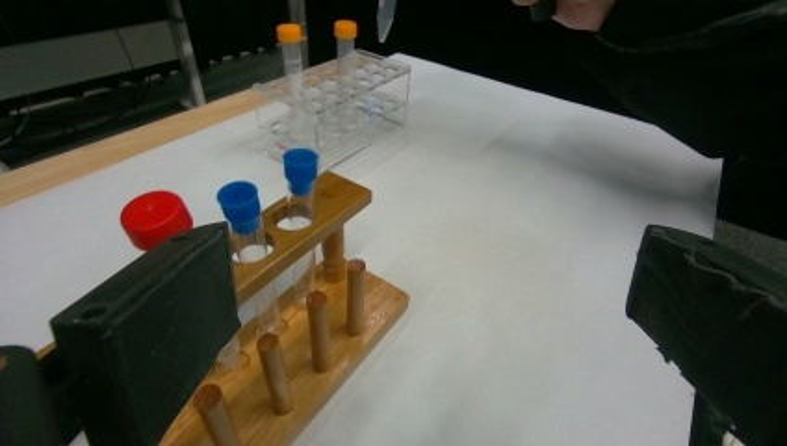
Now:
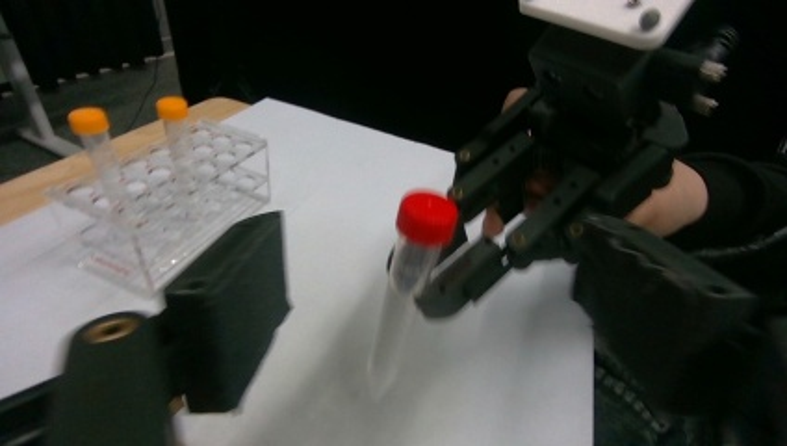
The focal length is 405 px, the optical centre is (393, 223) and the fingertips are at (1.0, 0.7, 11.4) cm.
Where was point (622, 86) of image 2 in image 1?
out of view
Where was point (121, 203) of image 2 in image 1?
[306, 97]
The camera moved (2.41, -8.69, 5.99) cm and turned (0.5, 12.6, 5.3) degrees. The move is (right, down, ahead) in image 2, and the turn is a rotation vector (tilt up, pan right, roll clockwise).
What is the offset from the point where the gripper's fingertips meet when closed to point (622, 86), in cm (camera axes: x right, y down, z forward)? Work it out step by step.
Same point in image 1: out of view, so can't triangulate
Depth ≈ 15.5 cm
Right of the camera = (x − centre x) × depth / focal length = (622 − 393) × 15.5 / 405 = 8.8 cm
Down from the camera = (y − centre y) × depth / focal length = (86 − 223) × 15.5 / 405 = -5.2 cm
From the fingertips = (right, down, depth) − fingertips = (8.8, -5.2, 15.5) − (1.0, 0.7, 11.4) = (7.8, -5.9, 4.1) cm
Is that point where the fingertips would close? no
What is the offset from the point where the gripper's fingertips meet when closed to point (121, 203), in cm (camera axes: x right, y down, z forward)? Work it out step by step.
Same point in image 1: (306, 97)
Lens distortion: small
Corrected for the turn = (306, 97) rotated by (-0.5, -12.6, -5.3) degrees = (195, 105)
Shift in y = 105 − 203 = -98 px
Pixels from centre = 105 − 223 = -118 px
Depth = (focal length × move down − pixels from centre × move ahead) / shift = (405 × (-8.69) − (-118) × 5.99) / (-98) = (-3519.45 − (-706.82)) / (-98) = -2812.63 / (-98) = 28.7 cm
Right of the camera ≈ -19.5 cm
Down from the camera ≈ -1.5 cm
From the fingertips = (right, down, depth) − fingertips = (-19.5, -1.5, 28.7) − (1.0, 0.7, 11.4) = (-20.5, -2.2, 17.3) cm
Is that point where the fingertips would close? no
